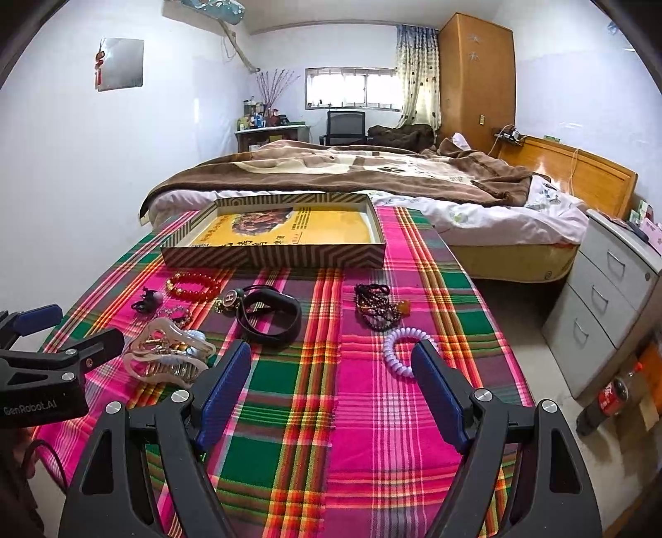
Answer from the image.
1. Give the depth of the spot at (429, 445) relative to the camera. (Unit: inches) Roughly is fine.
Roughly 5 in
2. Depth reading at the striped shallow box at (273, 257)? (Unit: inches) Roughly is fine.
Roughly 12 in
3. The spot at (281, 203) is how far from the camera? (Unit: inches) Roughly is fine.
Roughly 20 in
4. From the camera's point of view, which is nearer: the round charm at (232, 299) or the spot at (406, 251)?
The round charm at (232, 299)
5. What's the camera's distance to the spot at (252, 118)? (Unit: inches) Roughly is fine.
Roughly 92 in
